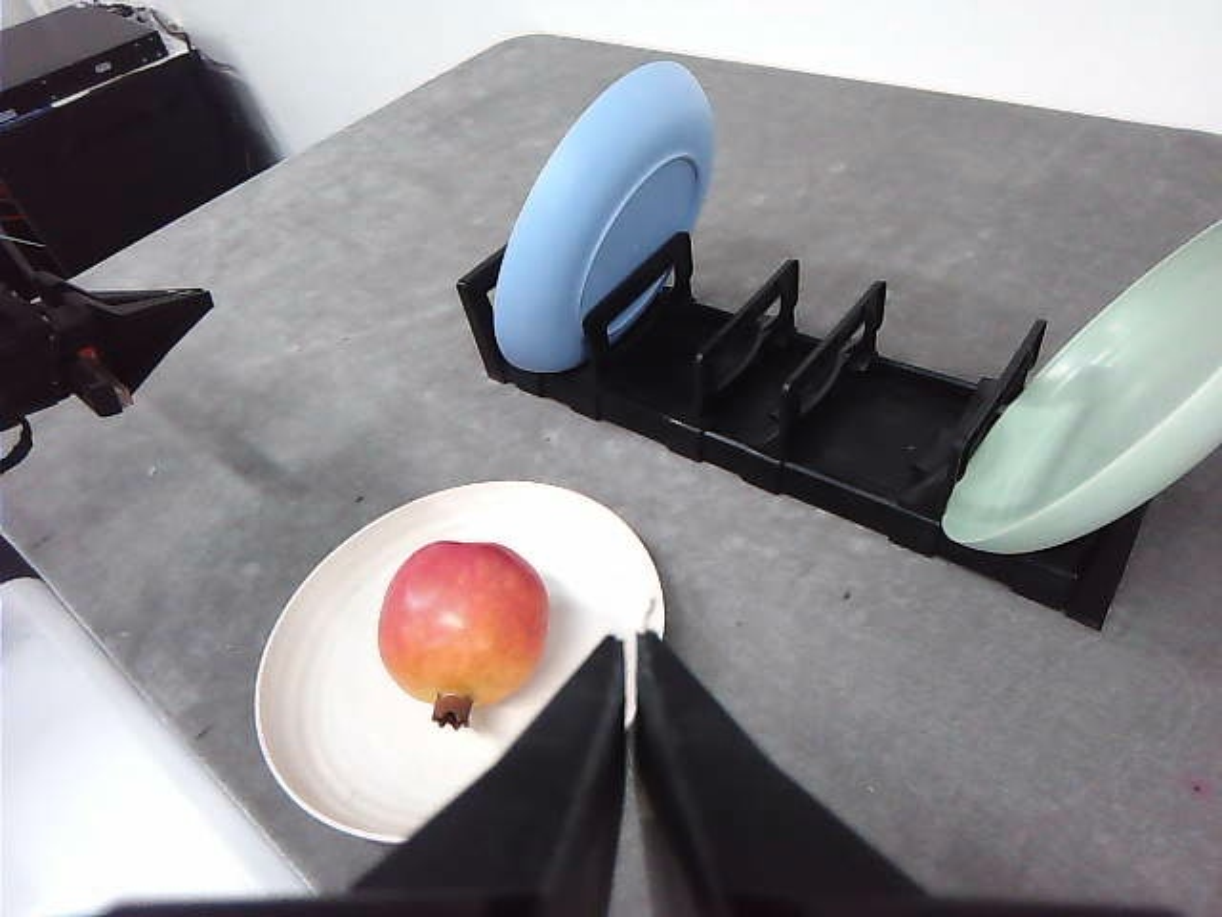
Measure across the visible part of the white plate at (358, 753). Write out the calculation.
Real size: about 20.3 cm
Edges: (261, 746), (644, 546)
Size in pixels = sqrt((644 - 261)^2 + (746 - 546)^2) = 432 px
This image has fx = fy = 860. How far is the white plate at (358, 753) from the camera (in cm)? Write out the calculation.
Depth = focal length * real size / size in pixels = 860 * 20.3 / 432 = 40.4 cm
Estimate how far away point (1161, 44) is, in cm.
66.0
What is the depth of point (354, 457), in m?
0.567
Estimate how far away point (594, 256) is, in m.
0.468
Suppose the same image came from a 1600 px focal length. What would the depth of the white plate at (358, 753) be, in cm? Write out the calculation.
Depth = focal length * real size / size in pixels = 1600 * 20.3 / 432 = 75.2 cm
